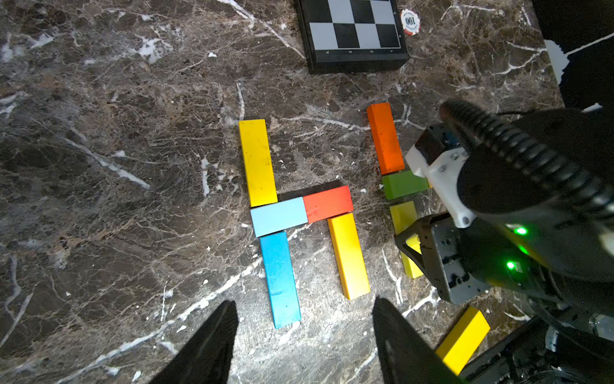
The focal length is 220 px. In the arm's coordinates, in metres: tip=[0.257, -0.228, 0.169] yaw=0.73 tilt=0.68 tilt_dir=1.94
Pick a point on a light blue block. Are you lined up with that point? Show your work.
Light blue block: pixel (278, 216)
Where the gripper would land, going straight down: (264, 259)
Gap right in the picture ≈ 0.015 m
Gap up in the picture ≈ 0.042 m
Picture right, in the arm's axes = (cos(yaw), sin(yaw)) = (cos(0.73), sin(0.73)) = (0.745, 0.667)
Picture up, in the arm's axes = (-sin(yaw), cos(yaw)) = (-0.667, 0.745)
Move = gap right × picture right + gap up × picture up = 0.015 × (0.745, 0.667) + 0.042 × (-0.667, 0.745) = (-0.017, 0.041) m
Target = tip + move = (0.257, -0.228) + (-0.017, 0.041) = (0.240, -0.187) m
Distance to move = √((-0.017)² + 0.041²) = 0.044 m
Lined up (within 0.02 m)? 0.044 ≥ 0.02, so no
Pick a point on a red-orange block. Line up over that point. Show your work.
Red-orange block: pixel (328, 203)
Where the gripper would land, going straight down: (264, 259)
Gap right in the picture ≈ 0.073 m
Gap up in the picture ≈ 0.058 m
Picture right, in the arm's axes = (cos(yaw), sin(yaw)) = (cos(0.73), sin(0.73)) = (0.745, 0.667)
Picture up, in the arm's axes = (-sin(yaw), cos(yaw)) = (-0.667, 0.745)
Move = gap right × picture right + gap up × picture up = 0.073 × (0.745, 0.667) + 0.058 × (-0.667, 0.745) = (0.016, 0.092) m
Target = tip + move = (0.257, -0.228) + (0.016, 0.092) = (0.273, -0.136) m
Distance to move = √(0.016² + 0.092²) = 0.093 m
Lined up before moving (within 0.02 m)? 0.093 ≥ 0.02, so no
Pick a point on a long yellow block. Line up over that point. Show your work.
Long yellow block: pixel (258, 163)
Where the gripper would land, going straight down: (264, 259)
Gap right in the picture ≈ -0.010 m
Gap up in the picture ≈ 0.096 m
Picture right, in the arm's axes = (cos(yaw), sin(yaw)) = (cos(0.73), sin(0.73)) = (0.745, 0.667)
Picture up, in the arm's axes = (-sin(yaw), cos(yaw)) = (-0.667, 0.745)
Move = gap right × picture right + gap up × picture up = -0.010 × (0.745, 0.667) + 0.096 × (-0.667, 0.745) = (-0.071, 0.065) m
Target = tip + move = (0.257, -0.228) + (-0.071, 0.065) = (0.186, -0.163) m
Distance to move = √((-0.071)² + 0.065²) = 0.096 m
Lined up before moving (within 0.02 m)? 0.096 ≥ 0.02, so no
